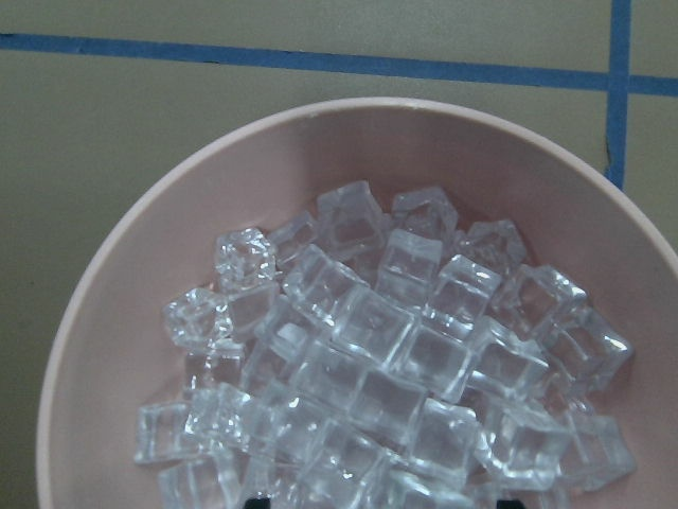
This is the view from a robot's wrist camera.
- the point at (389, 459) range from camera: 18 cm
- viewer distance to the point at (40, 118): 27 cm
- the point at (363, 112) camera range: 16 cm
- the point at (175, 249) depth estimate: 18 cm
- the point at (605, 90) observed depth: 25 cm
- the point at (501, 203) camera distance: 19 cm
